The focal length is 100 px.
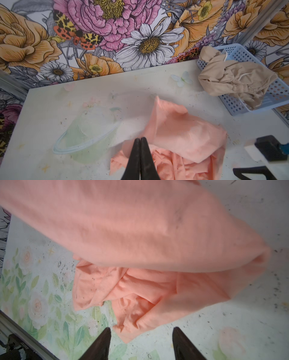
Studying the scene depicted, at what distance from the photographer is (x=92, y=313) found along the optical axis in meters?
0.249

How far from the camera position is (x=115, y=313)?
21.9cm

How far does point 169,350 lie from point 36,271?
45.4 centimetres

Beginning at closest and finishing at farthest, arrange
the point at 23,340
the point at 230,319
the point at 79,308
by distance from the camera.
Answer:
the point at 230,319 → the point at 79,308 → the point at 23,340

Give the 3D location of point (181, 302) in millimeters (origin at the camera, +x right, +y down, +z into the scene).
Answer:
(53, 34, 133)

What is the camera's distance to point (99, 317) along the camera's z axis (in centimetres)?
24.0

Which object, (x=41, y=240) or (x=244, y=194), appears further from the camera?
(x=41, y=240)

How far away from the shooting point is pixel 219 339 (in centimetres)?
15.8

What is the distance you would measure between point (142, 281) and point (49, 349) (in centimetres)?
36.6

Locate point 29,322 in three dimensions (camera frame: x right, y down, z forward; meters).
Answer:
(-0.384, 0.150, 0.345)

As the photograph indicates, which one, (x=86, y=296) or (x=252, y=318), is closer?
(x=252, y=318)

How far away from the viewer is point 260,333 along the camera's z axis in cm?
14.2

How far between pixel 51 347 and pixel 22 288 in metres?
0.239

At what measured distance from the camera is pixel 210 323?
0.533 feet

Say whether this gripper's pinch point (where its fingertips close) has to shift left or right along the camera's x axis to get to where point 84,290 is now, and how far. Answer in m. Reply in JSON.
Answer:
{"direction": "left", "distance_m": 0.115}

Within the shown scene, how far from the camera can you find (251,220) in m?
0.151

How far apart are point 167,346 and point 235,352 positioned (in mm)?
99

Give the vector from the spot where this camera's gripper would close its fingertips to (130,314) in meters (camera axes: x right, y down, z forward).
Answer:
(-0.017, 0.008, 0.065)

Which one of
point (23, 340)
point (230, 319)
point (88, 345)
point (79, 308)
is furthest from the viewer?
point (23, 340)

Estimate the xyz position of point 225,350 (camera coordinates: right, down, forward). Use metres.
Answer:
(0.129, 0.109, 0.155)

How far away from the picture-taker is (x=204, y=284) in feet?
0.444

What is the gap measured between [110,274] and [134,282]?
0.151 ft

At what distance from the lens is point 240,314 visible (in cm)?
15.0

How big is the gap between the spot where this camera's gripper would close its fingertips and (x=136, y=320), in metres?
0.061

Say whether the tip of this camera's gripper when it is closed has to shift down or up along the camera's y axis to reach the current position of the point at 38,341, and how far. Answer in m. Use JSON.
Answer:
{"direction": "down", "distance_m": 0.149}

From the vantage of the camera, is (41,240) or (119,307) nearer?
(119,307)

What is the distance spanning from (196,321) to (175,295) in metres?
0.076
